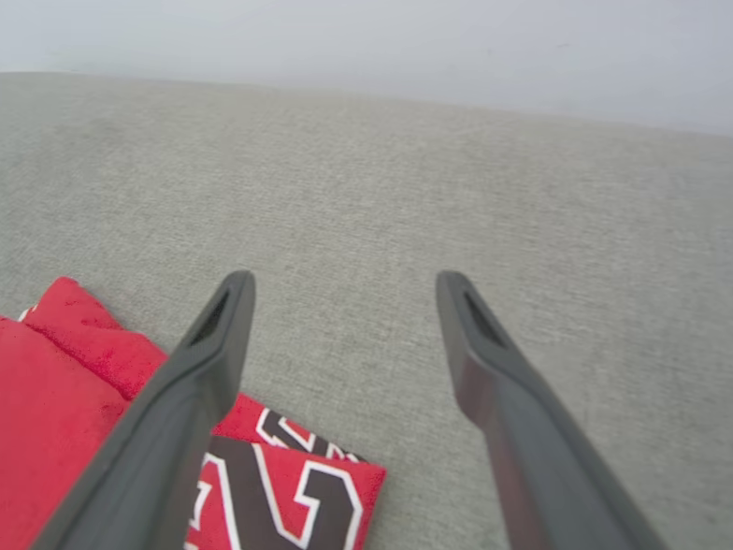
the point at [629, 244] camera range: 254 mm
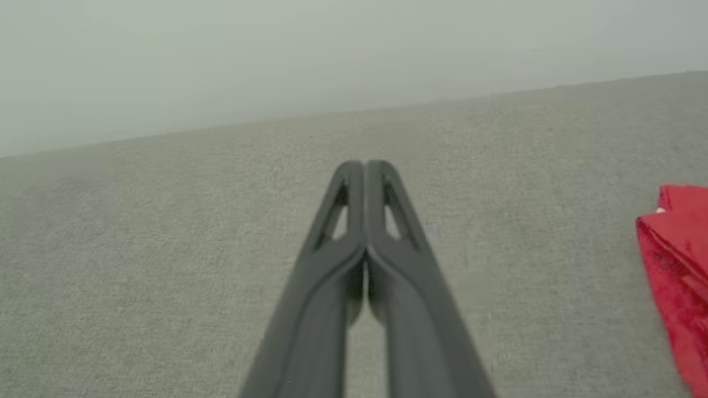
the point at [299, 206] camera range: 378 mm
